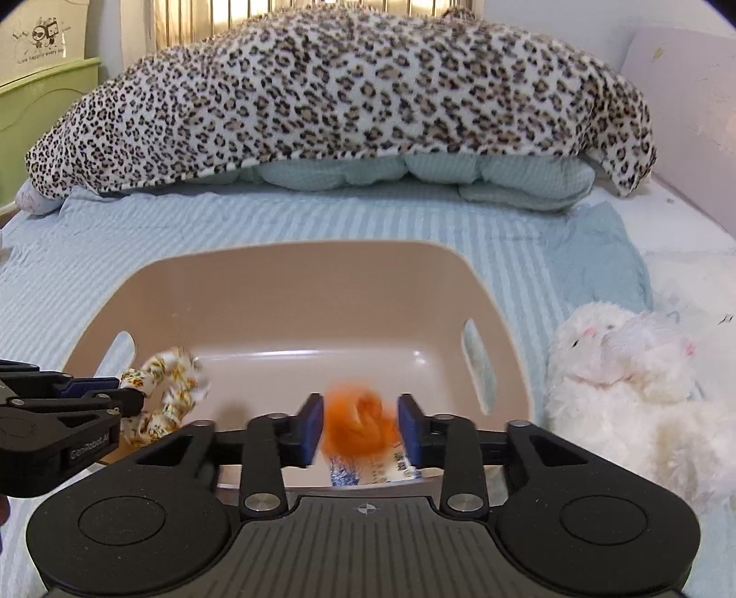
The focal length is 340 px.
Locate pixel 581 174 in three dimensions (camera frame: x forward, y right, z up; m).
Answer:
(0.530, 0.420, 0.290)

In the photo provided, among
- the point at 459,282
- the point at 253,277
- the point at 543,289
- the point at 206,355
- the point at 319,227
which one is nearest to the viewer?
the point at 459,282

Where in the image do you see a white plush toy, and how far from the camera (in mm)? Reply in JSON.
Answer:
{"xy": [621, 368], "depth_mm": 206}

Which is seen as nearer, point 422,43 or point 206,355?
point 206,355

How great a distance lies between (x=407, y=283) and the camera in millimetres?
299

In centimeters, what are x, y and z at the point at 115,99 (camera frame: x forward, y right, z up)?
(51.5, -59.0, 52.7)

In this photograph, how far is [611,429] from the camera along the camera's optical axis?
0.180 meters

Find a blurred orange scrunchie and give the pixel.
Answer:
[359, 423]

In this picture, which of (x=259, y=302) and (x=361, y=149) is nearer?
(x=259, y=302)

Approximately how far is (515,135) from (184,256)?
1.726ft

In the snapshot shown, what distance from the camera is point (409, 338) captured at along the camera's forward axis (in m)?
0.330

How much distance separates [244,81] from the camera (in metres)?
0.479

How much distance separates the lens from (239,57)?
46.4 cm

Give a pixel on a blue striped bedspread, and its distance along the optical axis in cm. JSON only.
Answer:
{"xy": [322, 221], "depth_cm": 53.9}

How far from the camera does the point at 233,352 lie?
0.335 metres

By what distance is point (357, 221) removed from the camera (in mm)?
540

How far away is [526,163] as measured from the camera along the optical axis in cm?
51.5

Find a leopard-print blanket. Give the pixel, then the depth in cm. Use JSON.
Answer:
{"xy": [341, 97], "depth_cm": 48.3}

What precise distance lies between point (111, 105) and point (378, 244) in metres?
0.799

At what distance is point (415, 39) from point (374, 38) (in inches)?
2.85

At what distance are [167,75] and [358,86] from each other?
0.447 meters
